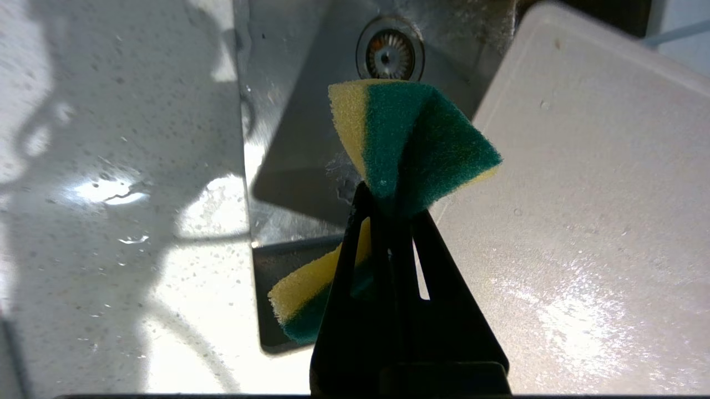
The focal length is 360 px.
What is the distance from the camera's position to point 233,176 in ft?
0.92

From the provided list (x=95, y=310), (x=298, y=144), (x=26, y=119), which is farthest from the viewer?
(x=298, y=144)

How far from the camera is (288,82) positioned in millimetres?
480

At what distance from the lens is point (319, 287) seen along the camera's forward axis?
122mm

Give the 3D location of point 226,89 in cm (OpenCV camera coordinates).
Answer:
(-9.4, -8.5, 26.5)

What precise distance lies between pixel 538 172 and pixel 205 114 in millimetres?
239

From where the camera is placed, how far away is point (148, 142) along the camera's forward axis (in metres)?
0.25

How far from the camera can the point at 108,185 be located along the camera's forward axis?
245 mm

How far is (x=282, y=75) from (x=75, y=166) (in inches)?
11.57

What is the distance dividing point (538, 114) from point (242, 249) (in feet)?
0.78

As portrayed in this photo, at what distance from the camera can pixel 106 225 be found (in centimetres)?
25.1

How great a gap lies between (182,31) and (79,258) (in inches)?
6.81

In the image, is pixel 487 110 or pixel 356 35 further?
pixel 356 35

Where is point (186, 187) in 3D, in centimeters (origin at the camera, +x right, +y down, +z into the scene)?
(-12.4, -1.3, 26.7)

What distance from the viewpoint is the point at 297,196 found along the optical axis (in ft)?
1.71

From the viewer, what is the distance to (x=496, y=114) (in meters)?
0.23

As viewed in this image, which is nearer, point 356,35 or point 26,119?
point 26,119

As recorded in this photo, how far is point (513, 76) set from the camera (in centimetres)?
22.4

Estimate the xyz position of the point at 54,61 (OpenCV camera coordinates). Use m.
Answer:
(-0.183, -0.088, 0.218)

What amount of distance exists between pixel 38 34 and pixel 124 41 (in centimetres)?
4.3

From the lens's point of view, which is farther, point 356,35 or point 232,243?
point 356,35

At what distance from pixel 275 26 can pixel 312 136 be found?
147 mm

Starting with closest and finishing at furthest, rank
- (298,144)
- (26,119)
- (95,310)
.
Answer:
(26,119) → (95,310) → (298,144)
